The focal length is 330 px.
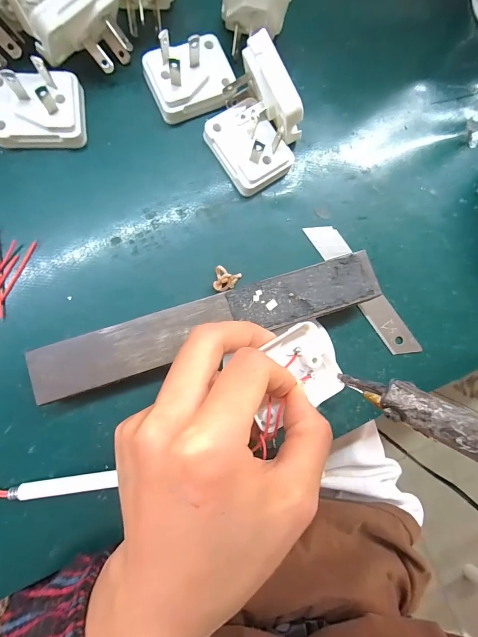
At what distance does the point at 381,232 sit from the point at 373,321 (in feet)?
0.19

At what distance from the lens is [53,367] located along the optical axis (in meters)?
0.16

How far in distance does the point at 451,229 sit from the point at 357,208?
0.07 metres

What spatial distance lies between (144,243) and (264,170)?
0.08 metres

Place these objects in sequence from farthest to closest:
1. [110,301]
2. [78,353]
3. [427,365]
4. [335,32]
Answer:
1. [335,32]
2. [427,365]
3. [110,301]
4. [78,353]

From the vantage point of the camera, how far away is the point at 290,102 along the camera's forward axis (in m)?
0.17

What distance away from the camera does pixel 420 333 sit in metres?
0.21

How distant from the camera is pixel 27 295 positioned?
0.593ft

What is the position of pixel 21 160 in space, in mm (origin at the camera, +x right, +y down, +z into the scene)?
(-124, -90, 189)

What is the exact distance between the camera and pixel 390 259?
21.3 cm

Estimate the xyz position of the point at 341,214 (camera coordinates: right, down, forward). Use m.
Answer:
(0.065, -0.066, 0.210)

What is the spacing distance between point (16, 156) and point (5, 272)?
0.07 m

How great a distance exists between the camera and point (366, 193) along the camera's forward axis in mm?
213

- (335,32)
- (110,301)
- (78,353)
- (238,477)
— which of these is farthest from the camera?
(335,32)

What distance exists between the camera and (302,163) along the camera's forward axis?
8.28 inches

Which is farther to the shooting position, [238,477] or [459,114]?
[459,114]

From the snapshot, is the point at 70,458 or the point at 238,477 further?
the point at 70,458

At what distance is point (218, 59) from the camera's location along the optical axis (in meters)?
0.20

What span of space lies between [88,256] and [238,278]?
0.09m

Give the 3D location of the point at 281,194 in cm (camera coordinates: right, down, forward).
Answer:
(2.7, -7.7, 20.7)

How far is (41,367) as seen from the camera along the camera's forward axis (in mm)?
165

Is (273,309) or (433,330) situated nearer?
(273,309)
